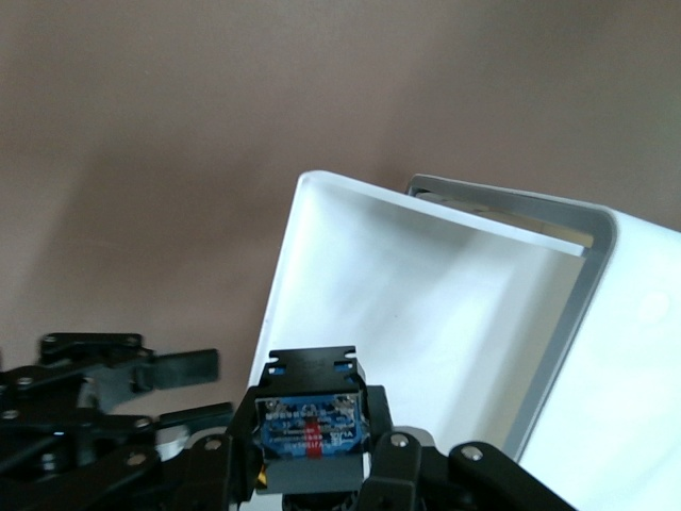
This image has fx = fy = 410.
pixel column 546, row 291 distance from viewpoint: 19.0 cm
the tray near column 426, row 309 distance from viewpoint: 22.7 cm
pixel column 222, row 148 distance to camera: 40.4 cm
viewer distance to pixel column 393, row 322: 23.1 cm
far object pixel column 429, row 61 vs pixel column 596, row 313: pixel column 429, row 61
pixel column 403, row 435 z distance from camera: 11.7 cm
sensor-to-pixel column 438, row 225 distance: 21.1 cm
